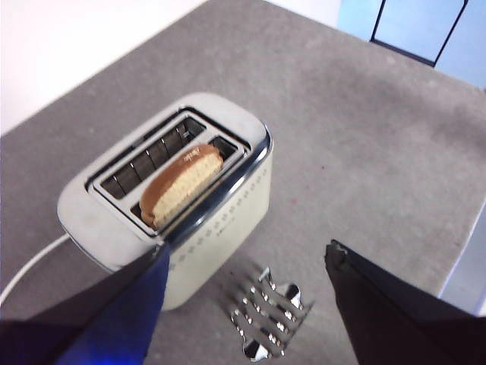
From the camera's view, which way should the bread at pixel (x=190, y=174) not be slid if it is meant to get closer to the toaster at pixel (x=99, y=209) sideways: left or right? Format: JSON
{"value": "right"}
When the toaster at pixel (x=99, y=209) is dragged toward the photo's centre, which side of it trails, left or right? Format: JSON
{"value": "left"}
